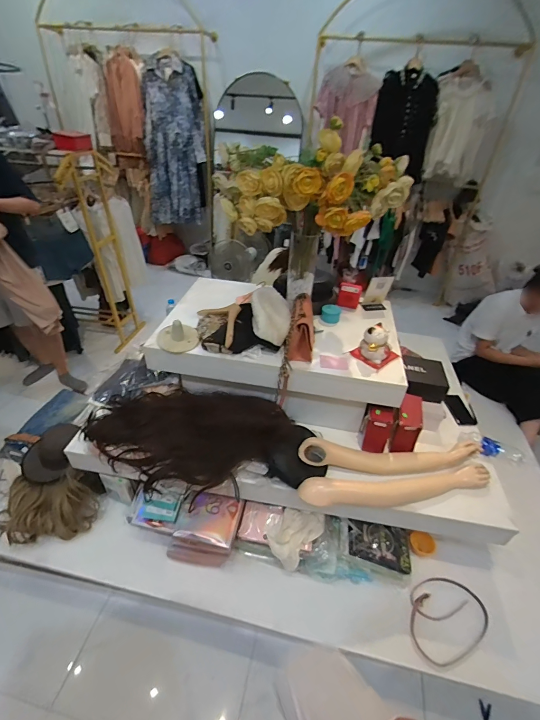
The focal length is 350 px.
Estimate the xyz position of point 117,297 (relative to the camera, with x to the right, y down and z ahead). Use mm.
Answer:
(-1077, -442, 2508)

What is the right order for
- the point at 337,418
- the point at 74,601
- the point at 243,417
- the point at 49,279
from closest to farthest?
the point at 243,417 < the point at 337,418 < the point at 74,601 < the point at 49,279

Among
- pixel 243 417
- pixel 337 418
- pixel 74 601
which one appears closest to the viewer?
pixel 243 417

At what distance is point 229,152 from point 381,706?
134.7cm

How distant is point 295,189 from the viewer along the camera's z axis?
2.935 feet

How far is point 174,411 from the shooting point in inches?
45.31

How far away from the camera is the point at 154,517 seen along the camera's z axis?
1180 millimetres

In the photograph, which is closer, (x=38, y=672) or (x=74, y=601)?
(x=38, y=672)

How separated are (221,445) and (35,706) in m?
0.973

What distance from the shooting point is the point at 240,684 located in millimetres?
1162

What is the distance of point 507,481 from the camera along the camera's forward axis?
1.206m

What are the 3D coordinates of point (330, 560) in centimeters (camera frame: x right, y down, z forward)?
(19.8, 66.2, 116.7)

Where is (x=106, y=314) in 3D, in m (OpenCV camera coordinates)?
(-1.241, -0.343, 2.680)

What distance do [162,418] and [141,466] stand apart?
0.162 metres

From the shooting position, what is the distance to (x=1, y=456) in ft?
5.771

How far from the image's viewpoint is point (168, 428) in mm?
1139

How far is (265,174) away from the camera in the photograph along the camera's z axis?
89.2cm

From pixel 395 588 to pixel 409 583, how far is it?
4.9 centimetres

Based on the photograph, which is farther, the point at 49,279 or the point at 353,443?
the point at 49,279

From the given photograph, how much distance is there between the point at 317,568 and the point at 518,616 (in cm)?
63.8

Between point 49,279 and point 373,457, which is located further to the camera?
point 49,279

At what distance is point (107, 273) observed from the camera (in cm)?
240.2

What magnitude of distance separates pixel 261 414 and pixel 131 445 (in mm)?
430
